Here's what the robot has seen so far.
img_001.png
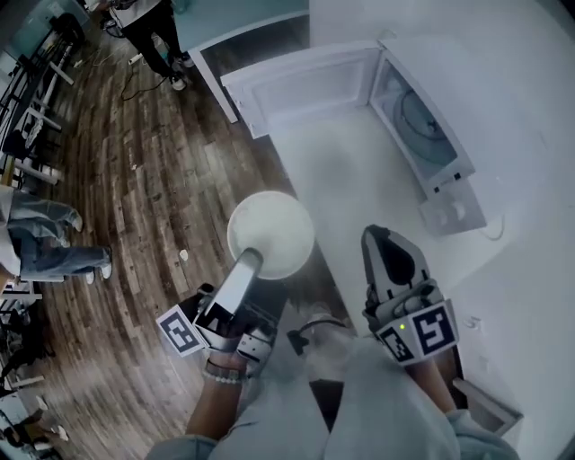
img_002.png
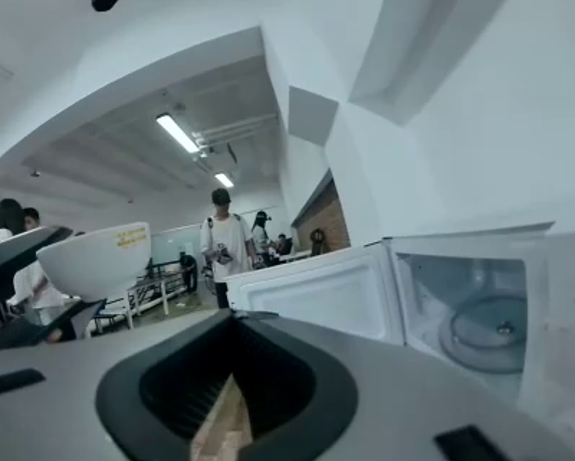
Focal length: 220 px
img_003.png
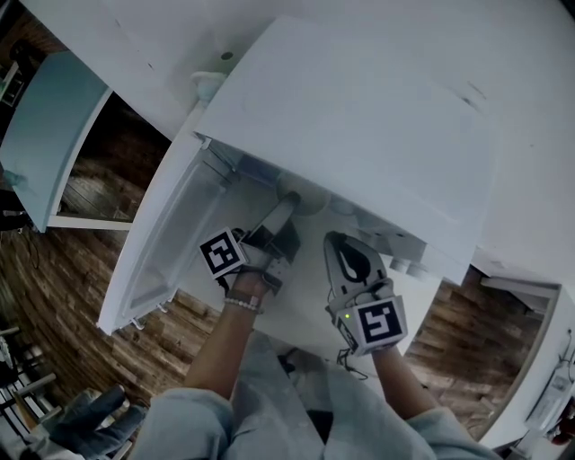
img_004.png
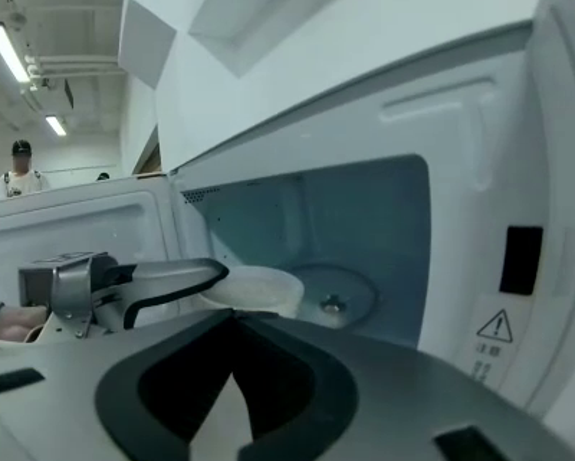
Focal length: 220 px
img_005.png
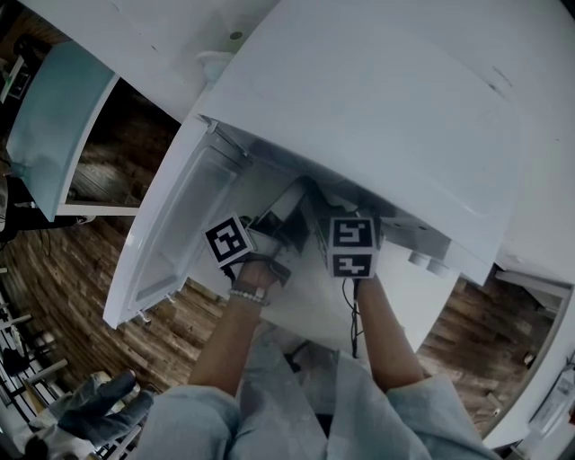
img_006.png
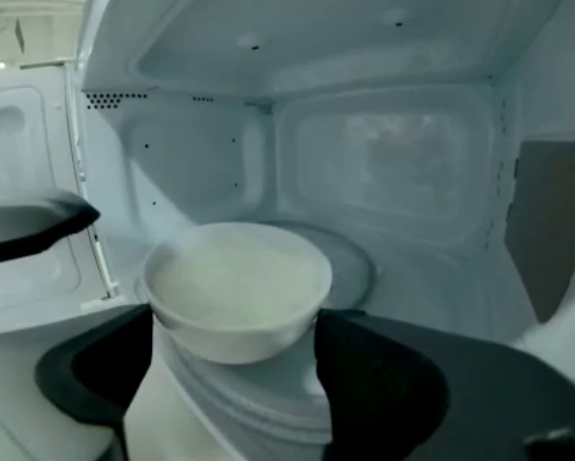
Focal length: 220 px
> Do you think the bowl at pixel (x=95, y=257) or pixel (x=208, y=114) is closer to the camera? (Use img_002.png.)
bowl at pixel (x=95, y=257)
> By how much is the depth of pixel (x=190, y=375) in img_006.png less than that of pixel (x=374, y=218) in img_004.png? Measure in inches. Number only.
10.4
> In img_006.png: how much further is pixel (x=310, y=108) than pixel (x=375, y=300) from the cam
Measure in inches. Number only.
3.8
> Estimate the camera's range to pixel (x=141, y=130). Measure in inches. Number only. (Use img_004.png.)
51.0
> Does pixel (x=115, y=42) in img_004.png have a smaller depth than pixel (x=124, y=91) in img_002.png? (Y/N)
N.
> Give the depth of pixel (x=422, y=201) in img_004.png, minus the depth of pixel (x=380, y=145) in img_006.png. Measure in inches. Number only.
2.1
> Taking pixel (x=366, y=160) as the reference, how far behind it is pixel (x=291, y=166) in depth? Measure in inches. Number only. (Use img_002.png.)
78.9
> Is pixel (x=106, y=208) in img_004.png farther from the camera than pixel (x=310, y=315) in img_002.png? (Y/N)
N.
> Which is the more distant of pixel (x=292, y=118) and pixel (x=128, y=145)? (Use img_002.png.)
pixel (x=128, y=145)
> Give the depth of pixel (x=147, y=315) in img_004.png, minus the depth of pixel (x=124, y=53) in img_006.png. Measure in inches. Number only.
7.2
